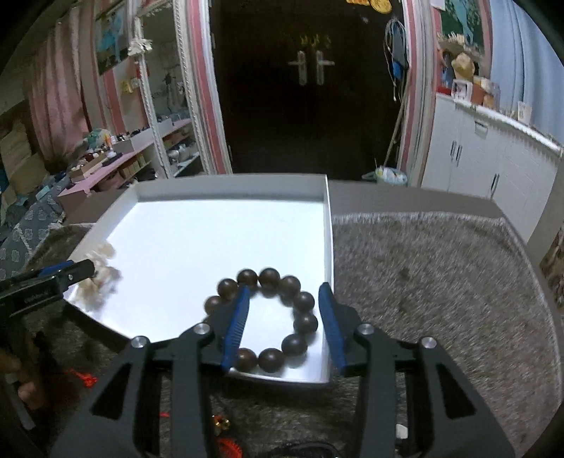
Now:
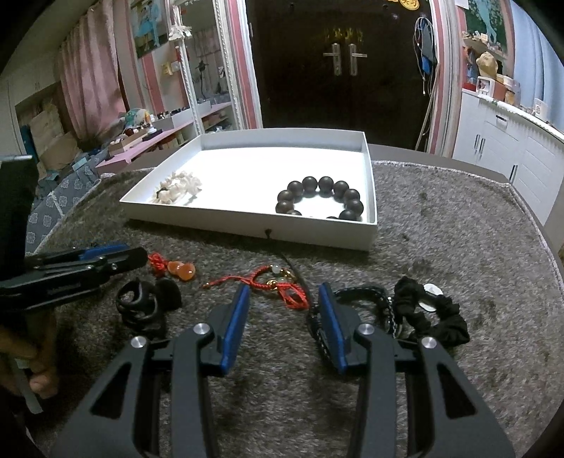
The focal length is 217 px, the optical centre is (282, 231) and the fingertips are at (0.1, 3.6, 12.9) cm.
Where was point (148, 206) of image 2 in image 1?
[72, 305]
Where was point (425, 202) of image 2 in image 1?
[406, 284]
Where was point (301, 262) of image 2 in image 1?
[236, 404]
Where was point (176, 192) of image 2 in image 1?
[102, 281]
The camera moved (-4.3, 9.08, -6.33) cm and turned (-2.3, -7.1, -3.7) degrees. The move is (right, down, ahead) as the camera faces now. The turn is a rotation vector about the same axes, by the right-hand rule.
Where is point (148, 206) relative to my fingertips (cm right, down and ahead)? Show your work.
Same point in image 1: (72, 305)
Lens distortion: too large to triangulate
Depth ~ 23.1 cm
Right of the camera ~ -16.6 cm
Down from the camera ~ -3.1 cm
Offset = (right, down, depth) - fingertips = (-16.6, -3.1, 23.1) - (0.1, 3.6, 12.9) = (-16.7, -6.7, 10.2) cm
Between the fingers? no
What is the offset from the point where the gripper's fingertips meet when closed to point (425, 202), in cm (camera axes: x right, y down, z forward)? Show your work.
Same point in image 1: (406, 284)
Lens distortion: too large to triangulate
Depth ~ 23.3 cm
Right of the camera ~ 18.3 cm
Down from the camera ~ -3.7 cm
Offset = (right, down, depth) - fingertips = (18.3, -3.7, 23.3) - (0.1, 3.6, 12.9) = (18.2, -7.3, 10.4) cm
Between the fingers? no
